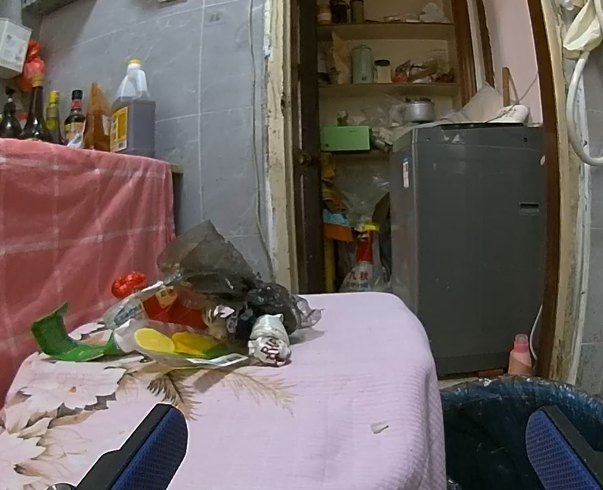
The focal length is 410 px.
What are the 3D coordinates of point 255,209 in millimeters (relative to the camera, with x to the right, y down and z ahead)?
(-104, -82, 915)

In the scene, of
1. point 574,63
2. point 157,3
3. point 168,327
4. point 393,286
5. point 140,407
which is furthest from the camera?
point 393,286

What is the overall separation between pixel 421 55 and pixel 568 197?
157.2 centimetres

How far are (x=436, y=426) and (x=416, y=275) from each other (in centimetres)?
100.9

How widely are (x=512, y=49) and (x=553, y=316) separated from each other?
3.999 ft

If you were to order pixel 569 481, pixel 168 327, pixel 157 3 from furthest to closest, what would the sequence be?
pixel 157 3 > pixel 168 327 > pixel 569 481

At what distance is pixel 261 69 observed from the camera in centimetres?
88.1

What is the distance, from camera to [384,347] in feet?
1.20

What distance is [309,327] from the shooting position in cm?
44.8

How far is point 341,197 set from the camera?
2036mm

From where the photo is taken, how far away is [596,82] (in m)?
0.74

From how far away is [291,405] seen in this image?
0.28 meters

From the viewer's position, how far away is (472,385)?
1.566 ft

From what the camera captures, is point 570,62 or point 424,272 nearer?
point 570,62

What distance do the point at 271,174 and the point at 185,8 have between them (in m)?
0.51

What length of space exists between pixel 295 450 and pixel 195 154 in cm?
80.8

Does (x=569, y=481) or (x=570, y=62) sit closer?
(x=569, y=481)

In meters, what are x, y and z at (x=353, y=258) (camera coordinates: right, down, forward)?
(0.237, 0.061, 1.842)

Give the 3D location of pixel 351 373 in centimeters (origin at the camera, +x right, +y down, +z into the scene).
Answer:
(3.9, 10.3, 31.5)

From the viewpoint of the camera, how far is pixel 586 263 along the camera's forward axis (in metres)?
0.80

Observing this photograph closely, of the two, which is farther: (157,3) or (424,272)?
(424,272)

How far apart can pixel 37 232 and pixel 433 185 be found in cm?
107.4

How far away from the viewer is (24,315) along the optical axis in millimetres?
409
